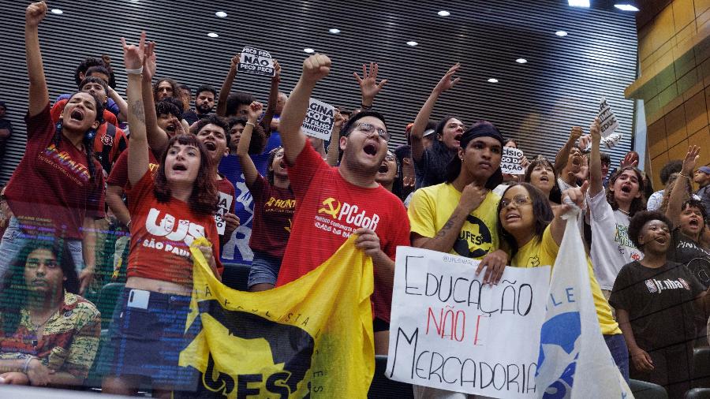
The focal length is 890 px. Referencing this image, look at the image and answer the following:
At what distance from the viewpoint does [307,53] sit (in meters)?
4.58

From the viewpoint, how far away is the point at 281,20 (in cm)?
449

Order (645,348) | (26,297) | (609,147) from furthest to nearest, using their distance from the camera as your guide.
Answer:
(609,147)
(645,348)
(26,297)

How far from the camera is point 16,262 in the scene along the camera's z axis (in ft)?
10.7

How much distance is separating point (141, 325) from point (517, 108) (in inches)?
93.9

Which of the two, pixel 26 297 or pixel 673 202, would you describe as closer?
pixel 26 297

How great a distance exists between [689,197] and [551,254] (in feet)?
7.25

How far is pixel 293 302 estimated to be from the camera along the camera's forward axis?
333 centimetres

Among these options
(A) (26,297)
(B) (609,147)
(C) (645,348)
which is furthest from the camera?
(B) (609,147)

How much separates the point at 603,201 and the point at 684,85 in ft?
3.25

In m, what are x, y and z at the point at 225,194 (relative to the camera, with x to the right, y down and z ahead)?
(-0.63, -0.02, 4.28)

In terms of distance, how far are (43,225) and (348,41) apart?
1.93 metres

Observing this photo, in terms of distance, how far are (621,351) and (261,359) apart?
1448 millimetres

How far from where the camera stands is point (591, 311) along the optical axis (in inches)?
132

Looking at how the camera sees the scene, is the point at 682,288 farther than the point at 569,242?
Yes

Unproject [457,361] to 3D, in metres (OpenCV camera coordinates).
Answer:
(0.39, 0.62, 3.38)

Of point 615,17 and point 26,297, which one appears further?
point 615,17

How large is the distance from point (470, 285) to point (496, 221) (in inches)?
13.1

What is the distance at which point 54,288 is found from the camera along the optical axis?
321 centimetres

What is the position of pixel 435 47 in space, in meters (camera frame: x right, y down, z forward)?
(0.42, -0.80, 4.67)

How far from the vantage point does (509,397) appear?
3.35 metres

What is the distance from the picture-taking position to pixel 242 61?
4520 mm

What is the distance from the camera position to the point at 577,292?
338 cm
